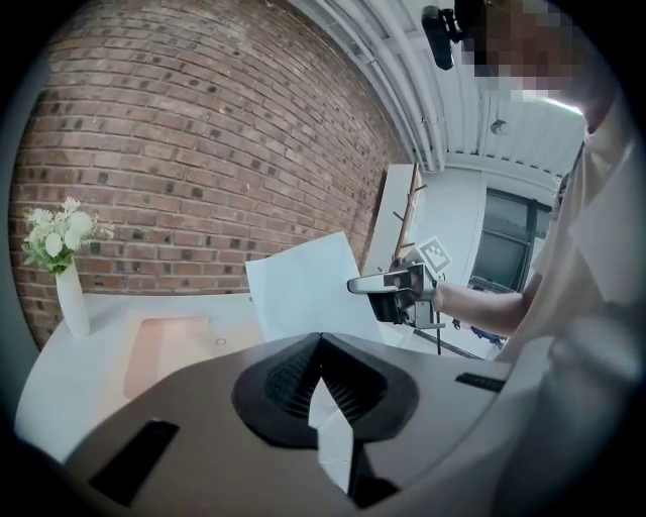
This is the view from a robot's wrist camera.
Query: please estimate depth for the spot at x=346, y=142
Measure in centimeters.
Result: 90.3 centimeters
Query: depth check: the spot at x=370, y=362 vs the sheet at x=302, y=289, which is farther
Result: The sheet at x=302, y=289
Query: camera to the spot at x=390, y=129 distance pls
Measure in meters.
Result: 1.267 meters
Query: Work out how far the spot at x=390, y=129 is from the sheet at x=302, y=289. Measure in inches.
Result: 75.7 inches
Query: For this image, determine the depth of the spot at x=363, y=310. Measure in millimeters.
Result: 248 millimeters
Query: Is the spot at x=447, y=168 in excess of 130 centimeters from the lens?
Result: Yes
